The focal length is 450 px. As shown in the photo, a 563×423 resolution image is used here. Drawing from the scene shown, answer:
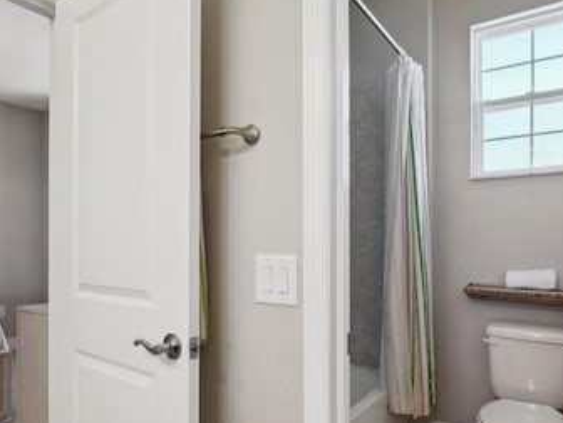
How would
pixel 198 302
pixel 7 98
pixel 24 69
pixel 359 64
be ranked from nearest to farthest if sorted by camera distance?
pixel 198 302 < pixel 359 64 < pixel 24 69 < pixel 7 98

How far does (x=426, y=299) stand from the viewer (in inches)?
91.5

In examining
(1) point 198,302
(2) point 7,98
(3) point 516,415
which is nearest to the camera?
(1) point 198,302

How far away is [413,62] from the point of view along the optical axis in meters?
2.39

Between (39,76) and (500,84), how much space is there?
395 centimetres

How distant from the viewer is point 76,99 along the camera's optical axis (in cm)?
148

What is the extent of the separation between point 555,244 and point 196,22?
2080 millimetres

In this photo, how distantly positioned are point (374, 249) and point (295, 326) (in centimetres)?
135

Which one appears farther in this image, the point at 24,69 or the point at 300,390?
the point at 24,69

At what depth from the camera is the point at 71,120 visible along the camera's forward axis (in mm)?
1492

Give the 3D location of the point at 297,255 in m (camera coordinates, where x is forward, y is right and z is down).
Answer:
(1.15, 0.04, 0.12)

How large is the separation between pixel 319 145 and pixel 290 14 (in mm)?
364

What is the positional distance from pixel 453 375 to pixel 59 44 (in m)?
2.49

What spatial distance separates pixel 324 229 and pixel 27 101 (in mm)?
5149

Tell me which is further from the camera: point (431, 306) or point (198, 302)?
point (431, 306)

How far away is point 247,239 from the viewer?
4.12 feet

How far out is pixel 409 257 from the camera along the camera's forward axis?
2299mm

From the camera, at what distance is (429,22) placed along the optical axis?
267 cm

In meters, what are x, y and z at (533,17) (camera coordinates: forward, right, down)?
(2.50, 1.32, -1.01)

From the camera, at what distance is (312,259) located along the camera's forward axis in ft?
3.62

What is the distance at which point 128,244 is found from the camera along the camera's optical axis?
4.20ft

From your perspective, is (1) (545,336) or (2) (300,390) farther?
(1) (545,336)

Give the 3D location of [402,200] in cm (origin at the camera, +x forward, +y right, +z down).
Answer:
(231, 61, -5)
